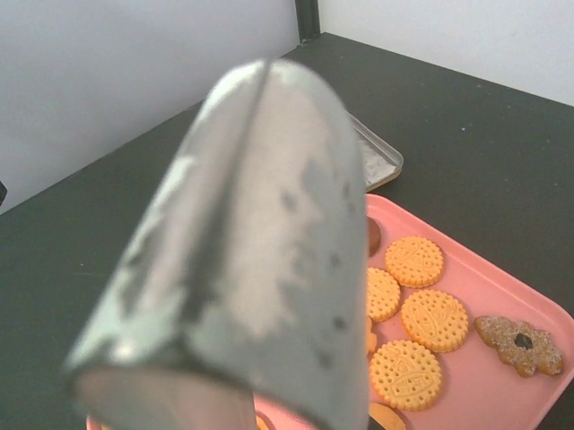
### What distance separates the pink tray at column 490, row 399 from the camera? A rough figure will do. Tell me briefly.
25 cm.

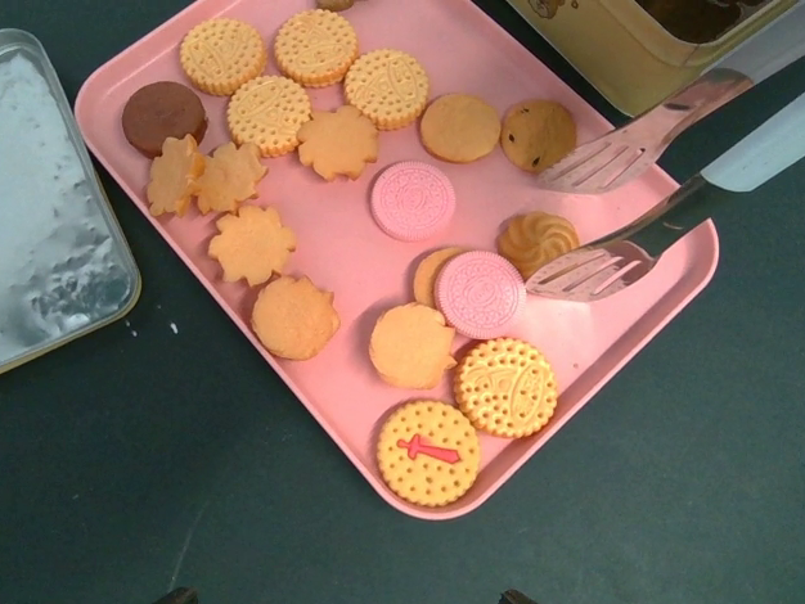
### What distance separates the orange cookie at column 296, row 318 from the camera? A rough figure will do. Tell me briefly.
27 cm.

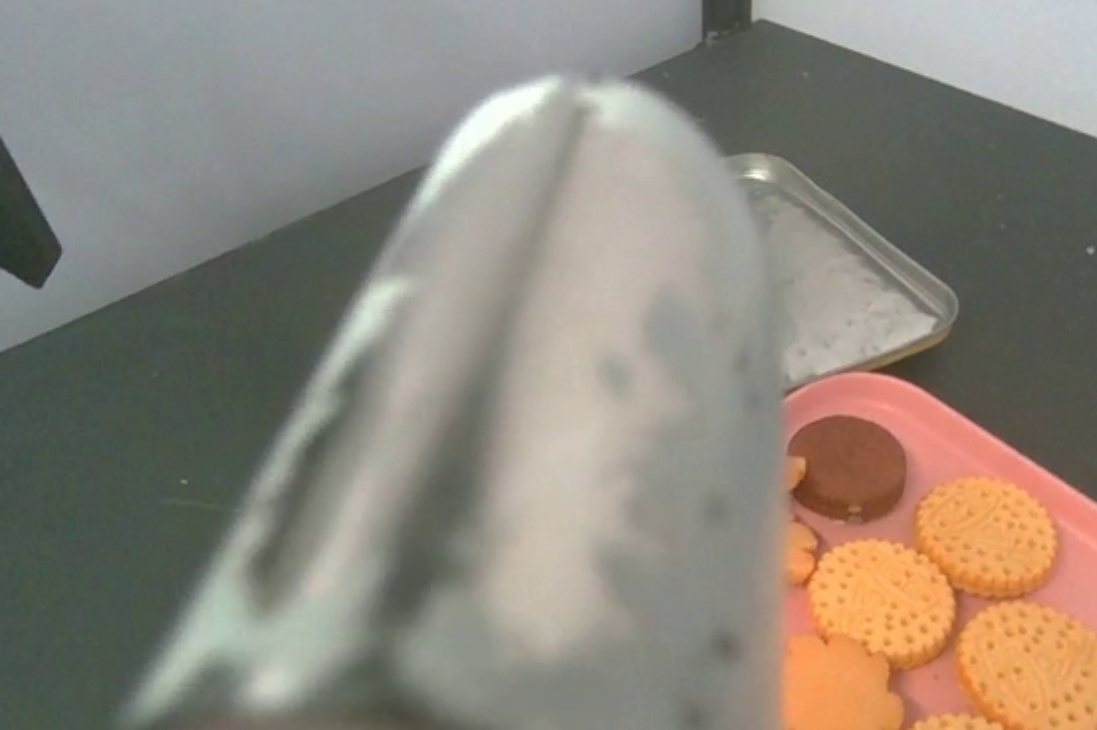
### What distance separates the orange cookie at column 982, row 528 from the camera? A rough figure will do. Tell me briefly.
30 cm.

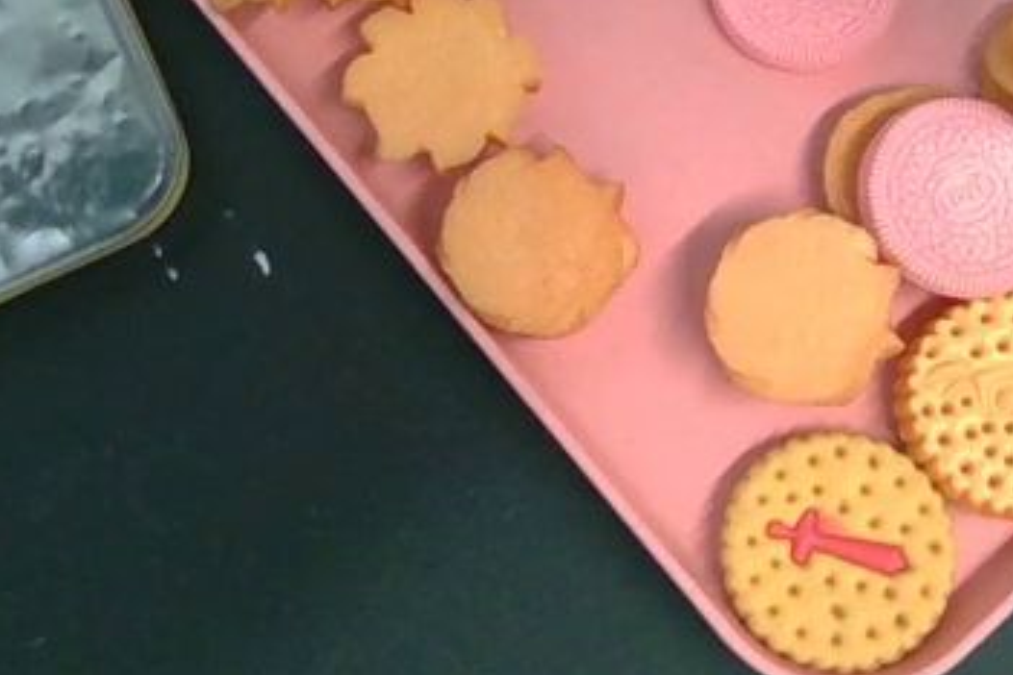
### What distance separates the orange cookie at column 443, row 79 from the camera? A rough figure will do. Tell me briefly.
28 cm.

